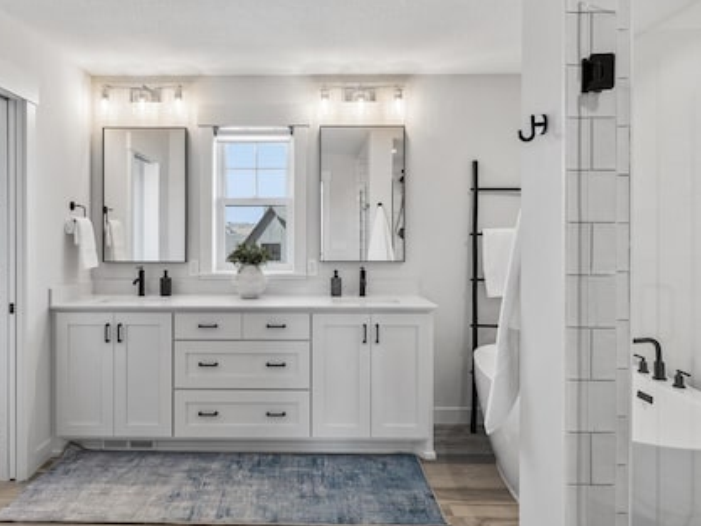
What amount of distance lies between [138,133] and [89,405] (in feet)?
6.23

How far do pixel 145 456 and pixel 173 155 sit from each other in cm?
204

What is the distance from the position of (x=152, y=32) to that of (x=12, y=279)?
1599 mm

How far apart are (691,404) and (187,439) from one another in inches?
112

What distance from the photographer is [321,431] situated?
140 inches

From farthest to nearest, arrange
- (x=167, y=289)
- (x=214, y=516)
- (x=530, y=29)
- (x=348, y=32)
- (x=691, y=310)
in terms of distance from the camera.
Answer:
(x=167, y=289) > (x=348, y=32) > (x=214, y=516) > (x=530, y=29) > (x=691, y=310)

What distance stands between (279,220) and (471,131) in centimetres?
151

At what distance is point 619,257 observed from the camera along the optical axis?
158 centimetres

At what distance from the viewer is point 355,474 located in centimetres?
331

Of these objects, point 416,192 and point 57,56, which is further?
point 416,192

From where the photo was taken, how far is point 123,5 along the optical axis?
280 centimetres

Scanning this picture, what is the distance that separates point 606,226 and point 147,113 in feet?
11.2

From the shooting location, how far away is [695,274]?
1.49 meters

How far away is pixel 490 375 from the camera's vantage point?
10.5 ft

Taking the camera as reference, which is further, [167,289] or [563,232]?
[167,289]

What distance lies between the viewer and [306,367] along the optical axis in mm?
3552

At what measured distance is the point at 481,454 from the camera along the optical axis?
3.71 m

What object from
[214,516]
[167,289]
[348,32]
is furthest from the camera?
[167,289]

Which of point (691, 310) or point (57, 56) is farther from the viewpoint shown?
point (57, 56)

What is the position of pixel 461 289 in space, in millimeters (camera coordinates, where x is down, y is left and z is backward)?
(189, -781, -4193)

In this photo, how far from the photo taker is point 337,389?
357 centimetres

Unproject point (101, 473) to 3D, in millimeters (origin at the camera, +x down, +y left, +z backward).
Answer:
(1194, 1418, -3214)

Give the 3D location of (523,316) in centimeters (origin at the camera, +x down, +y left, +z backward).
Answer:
(17, -54, -188)
